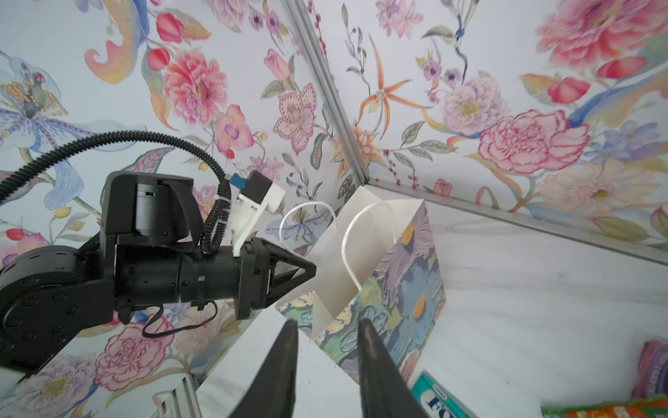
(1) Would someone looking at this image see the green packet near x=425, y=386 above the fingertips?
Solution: no
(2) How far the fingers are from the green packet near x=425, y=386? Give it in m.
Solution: 0.40
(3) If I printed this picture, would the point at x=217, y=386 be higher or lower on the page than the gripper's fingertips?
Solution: lower
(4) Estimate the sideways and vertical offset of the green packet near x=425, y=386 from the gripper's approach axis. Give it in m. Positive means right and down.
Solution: 0.16, 0.34
